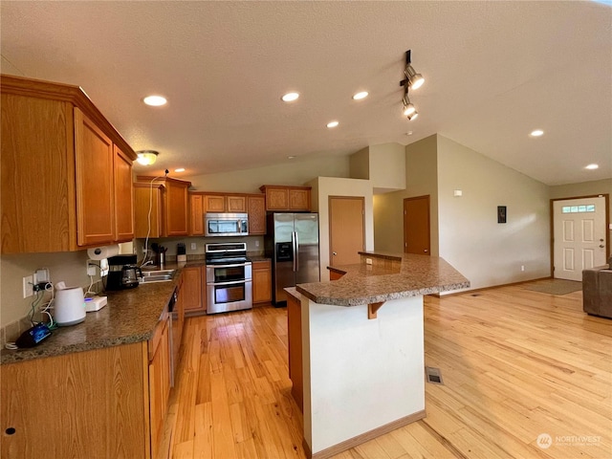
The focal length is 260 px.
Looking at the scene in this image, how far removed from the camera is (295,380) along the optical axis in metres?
2.09

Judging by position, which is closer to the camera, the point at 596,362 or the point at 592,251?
the point at 596,362

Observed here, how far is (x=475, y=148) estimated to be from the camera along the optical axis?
210 inches

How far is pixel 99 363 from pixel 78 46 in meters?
1.53

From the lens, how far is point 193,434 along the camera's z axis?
5.79ft

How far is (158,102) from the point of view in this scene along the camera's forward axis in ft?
6.23

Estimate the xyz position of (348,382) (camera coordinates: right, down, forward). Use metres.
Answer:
(0.27, 0.97, 1.62)

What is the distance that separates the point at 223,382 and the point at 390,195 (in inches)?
208

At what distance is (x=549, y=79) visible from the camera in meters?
3.19

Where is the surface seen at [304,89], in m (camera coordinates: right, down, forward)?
(-0.01, -1.18, 2.17)

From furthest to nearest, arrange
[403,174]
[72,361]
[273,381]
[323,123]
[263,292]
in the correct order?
[403,174], [263,292], [323,123], [273,381], [72,361]

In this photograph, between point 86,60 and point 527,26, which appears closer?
point 86,60

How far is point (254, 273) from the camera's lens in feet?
15.1

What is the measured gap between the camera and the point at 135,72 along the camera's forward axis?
1.50m

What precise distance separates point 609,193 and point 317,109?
7.14 m

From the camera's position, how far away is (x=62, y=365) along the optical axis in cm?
119

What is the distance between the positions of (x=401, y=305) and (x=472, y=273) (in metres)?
4.49

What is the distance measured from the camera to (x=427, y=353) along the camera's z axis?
9.21 ft

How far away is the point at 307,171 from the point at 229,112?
11.3 feet

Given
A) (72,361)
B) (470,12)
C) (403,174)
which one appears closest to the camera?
(72,361)

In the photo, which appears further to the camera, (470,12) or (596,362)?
(596,362)

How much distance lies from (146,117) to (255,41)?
1.21m

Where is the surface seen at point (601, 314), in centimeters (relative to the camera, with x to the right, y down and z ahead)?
(427, 122, 370)
